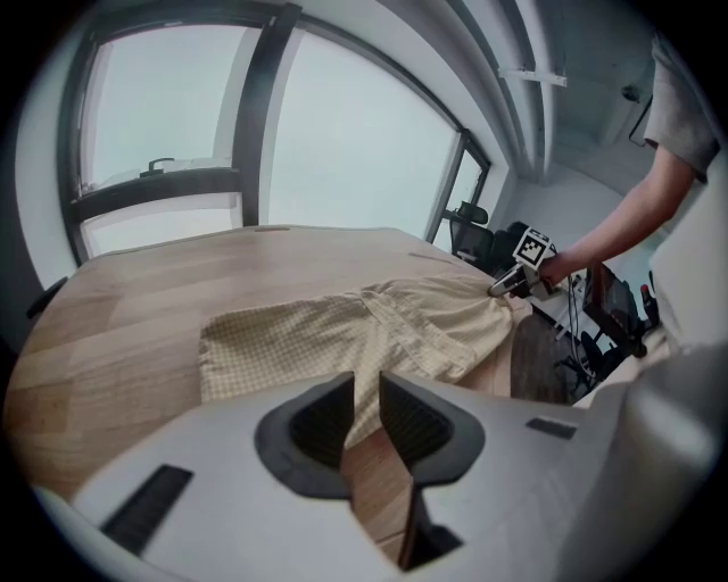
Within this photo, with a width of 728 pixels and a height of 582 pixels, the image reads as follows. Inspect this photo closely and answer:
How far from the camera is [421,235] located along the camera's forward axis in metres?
1.729

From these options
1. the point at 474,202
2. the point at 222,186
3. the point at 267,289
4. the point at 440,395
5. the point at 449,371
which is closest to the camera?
the point at 440,395

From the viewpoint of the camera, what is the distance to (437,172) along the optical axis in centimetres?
134.9

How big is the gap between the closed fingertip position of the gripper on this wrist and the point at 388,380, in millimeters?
18

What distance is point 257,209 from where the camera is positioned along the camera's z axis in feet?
2.195

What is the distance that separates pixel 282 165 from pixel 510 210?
10.429 feet

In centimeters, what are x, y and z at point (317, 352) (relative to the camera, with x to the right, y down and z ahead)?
(-5.3, 7.3, 18.2)

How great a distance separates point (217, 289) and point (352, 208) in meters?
1.016

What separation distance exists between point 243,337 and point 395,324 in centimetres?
19.5

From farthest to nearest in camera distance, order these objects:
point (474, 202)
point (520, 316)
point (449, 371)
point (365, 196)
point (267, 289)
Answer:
1. point (474, 202)
2. point (365, 196)
3. point (520, 316)
4. point (267, 289)
5. point (449, 371)

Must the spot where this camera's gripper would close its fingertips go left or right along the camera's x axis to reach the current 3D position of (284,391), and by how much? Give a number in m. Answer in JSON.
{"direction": "left", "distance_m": 0.048}

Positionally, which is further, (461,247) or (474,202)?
(474,202)

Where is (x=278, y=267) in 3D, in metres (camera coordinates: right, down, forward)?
(-0.183, -0.045, 0.338)

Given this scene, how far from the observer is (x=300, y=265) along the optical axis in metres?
0.367

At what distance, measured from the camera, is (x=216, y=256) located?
1.060 ft

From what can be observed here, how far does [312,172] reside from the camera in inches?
31.74

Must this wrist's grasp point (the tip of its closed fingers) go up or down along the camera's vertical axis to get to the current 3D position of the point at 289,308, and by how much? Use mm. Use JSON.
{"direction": "up", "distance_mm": 27}

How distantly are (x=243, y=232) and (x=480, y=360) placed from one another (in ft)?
2.234

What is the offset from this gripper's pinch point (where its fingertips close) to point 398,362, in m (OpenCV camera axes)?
(0.031, 0.032, 0.077)

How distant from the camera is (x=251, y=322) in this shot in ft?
0.588

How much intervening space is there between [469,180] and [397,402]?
8.076 ft

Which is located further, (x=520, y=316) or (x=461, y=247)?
(x=461, y=247)

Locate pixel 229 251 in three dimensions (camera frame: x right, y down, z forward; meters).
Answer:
(-0.332, -0.091, 0.350)

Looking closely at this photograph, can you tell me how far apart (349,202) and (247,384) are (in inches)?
44.31

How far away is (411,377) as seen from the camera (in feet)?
0.298

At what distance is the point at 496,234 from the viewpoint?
131.3 cm

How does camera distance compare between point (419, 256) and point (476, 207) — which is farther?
point (476, 207)
